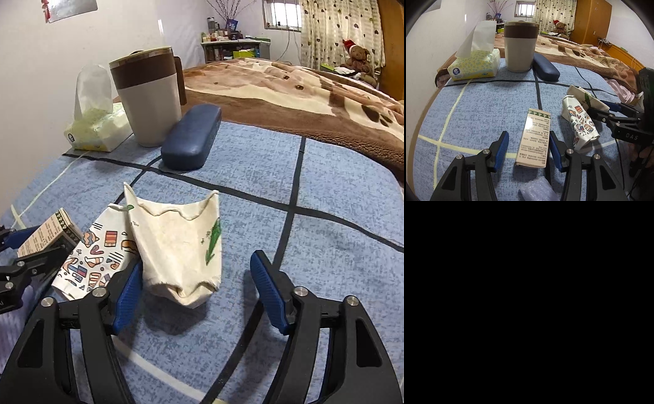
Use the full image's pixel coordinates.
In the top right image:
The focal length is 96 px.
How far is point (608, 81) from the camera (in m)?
0.436
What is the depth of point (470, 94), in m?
0.166
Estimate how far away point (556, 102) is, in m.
0.175
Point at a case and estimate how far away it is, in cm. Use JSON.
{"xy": [545, 69], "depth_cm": 21.4}
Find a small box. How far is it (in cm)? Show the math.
Pixel: (535, 139)
Edge pixels: (521, 136), (549, 140)
Span in the image = sqrt((549 - 521)**2 + (140 - 136)**2) = 28 px
Physical span ~ 3.0 cm
Depth = focal length * physical span / span in the image = 96 * 3.0 / 28 = 10.3 cm
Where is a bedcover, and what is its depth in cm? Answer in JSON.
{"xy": [483, 111], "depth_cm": 14.5}
